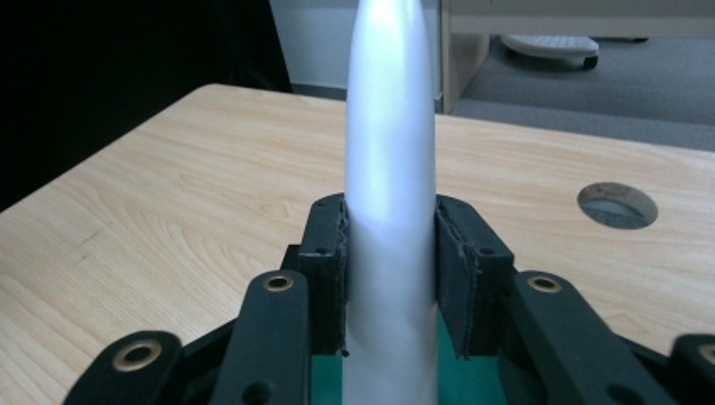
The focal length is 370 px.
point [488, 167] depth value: 31.5 centimeters
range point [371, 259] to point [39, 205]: 45.9 centimeters
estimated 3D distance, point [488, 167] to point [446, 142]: 5.3 centimeters
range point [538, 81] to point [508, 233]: 139.2 centimeters
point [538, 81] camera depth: 141.9 centimeters
